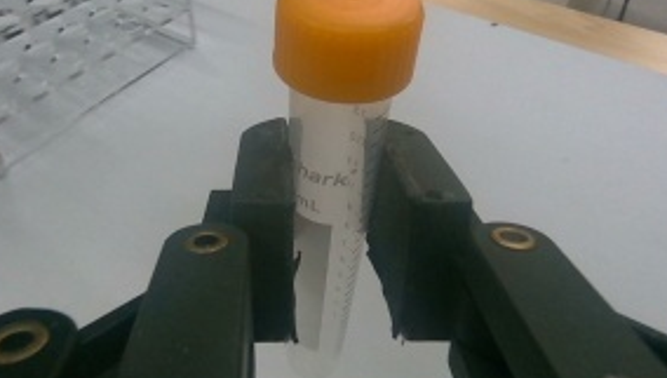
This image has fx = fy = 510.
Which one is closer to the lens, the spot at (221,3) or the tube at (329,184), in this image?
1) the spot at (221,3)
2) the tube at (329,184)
2

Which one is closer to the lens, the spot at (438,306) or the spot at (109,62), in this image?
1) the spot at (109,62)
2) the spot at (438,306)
2

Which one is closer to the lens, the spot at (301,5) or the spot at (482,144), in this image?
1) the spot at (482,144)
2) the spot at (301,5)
2

